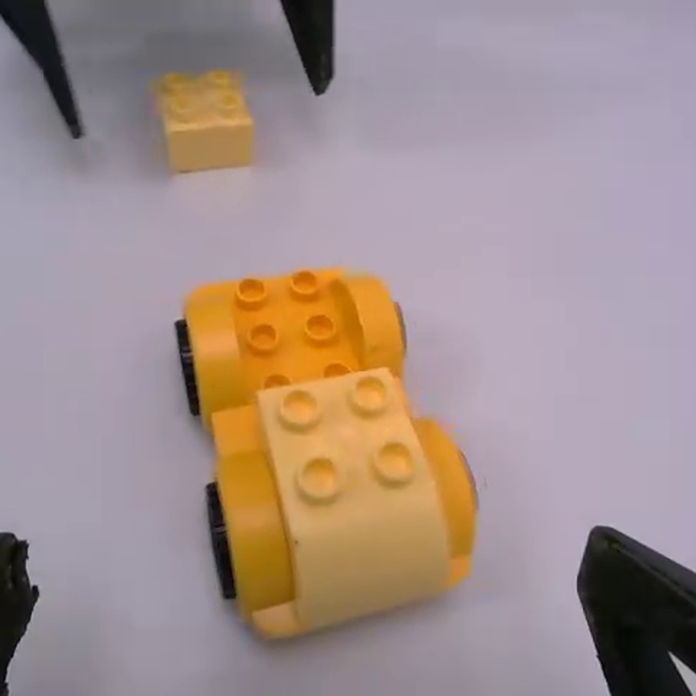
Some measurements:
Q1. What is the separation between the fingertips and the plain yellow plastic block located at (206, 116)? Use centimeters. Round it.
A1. 17 centimetres

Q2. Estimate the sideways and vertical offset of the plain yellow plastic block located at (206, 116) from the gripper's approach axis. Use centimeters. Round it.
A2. left: 4 centimetres, up: 6 centimetres

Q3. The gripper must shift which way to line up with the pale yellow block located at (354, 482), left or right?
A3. right

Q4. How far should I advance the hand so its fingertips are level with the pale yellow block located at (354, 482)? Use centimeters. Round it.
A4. 2 centimetres

